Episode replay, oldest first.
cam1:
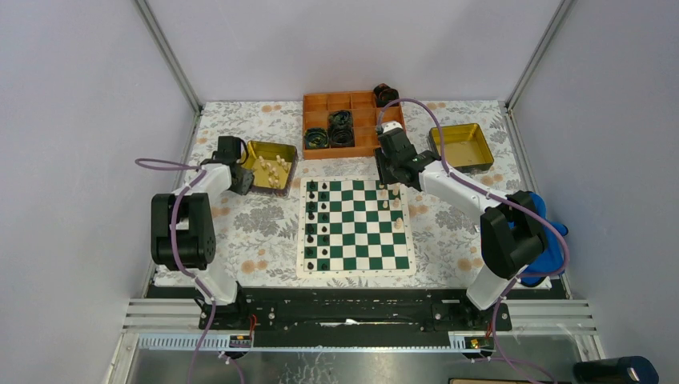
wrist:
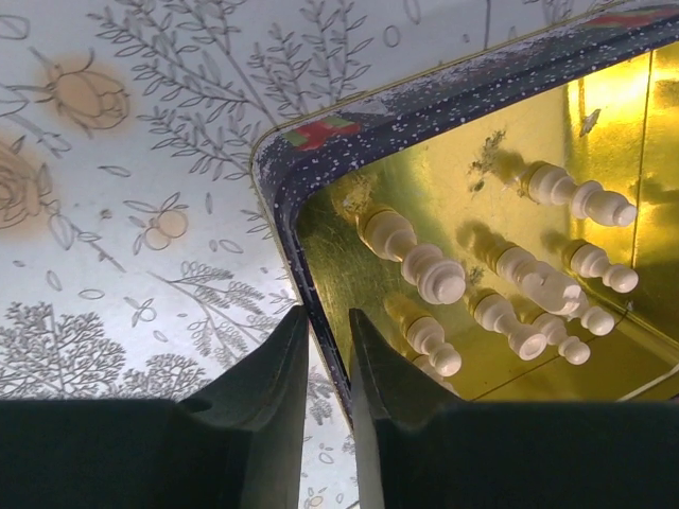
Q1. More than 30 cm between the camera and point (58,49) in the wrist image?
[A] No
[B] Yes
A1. A

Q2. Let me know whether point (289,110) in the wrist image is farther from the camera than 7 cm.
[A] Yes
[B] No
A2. A

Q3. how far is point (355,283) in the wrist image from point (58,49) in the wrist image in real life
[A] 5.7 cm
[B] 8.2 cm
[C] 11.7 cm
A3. C

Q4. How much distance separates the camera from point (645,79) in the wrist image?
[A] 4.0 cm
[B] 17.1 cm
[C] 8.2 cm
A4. B

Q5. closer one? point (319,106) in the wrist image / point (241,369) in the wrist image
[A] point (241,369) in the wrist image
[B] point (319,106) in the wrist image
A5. A

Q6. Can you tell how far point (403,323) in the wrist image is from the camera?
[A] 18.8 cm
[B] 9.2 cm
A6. A

